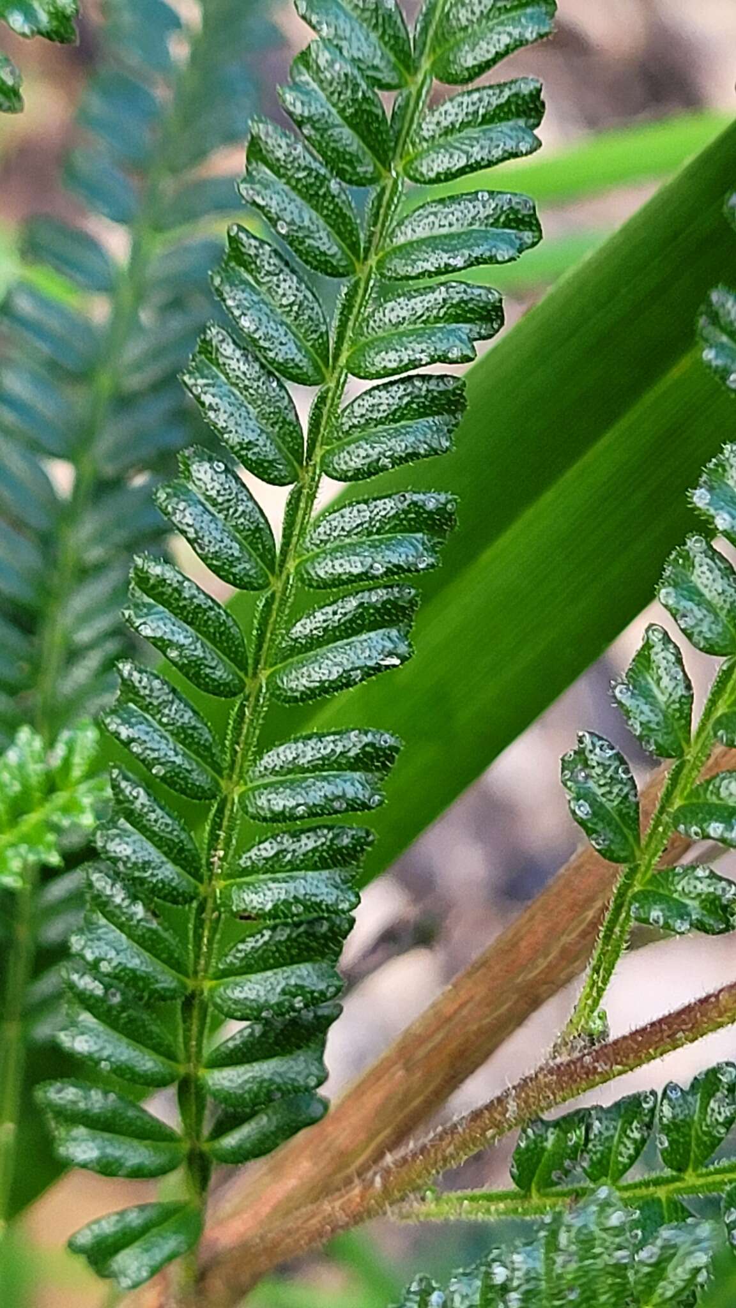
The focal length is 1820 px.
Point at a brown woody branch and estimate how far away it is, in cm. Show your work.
Location: (437, 1043)
Edges: (206, 1247), (732, 760)
Apparent span = sqrt((732 - 206)^2 + (1247 - 760)^2) = 717 px
True span ≈ 5.4 cm
Depth = focal length * true span / apparent span = 1820 * 5.4 / 717 = 13.7 cm
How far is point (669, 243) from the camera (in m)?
0.129
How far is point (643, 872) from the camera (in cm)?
10.7
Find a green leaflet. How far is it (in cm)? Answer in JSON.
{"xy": [460, 234], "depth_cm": 9.8}
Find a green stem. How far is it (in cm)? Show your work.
Location: (271, 635)
Edges: (189, 1275), (418, 76)
Apparent span = sqrt((418 - 189)^2 + (1275 - 76)^2) = 1221 px
True span ≈ 7.3 cm
Depth = focal length * true span / apparent span = 1820 * 7.3 / 1221 = 10.9 cm
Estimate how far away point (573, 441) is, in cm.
13.7
